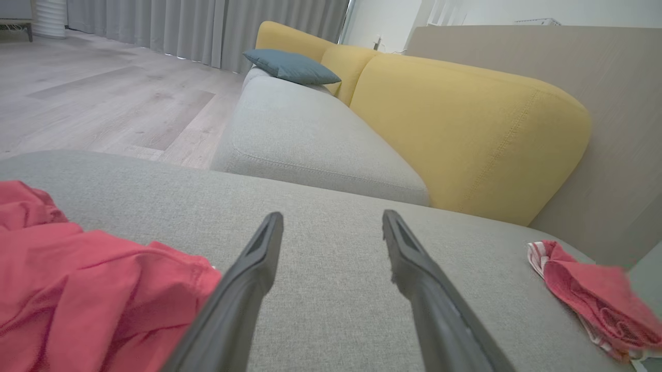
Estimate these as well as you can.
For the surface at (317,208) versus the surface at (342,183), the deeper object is the surface at (342,183).
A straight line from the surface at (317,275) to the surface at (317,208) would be 12.2 cm long.
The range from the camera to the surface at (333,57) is 206.0 cm.
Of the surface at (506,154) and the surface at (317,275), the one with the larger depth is the surface at (506,154).
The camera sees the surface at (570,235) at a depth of 67.5 cm.
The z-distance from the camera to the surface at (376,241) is 31.5 cm.
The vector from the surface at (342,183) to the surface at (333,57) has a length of 184.8 cm.
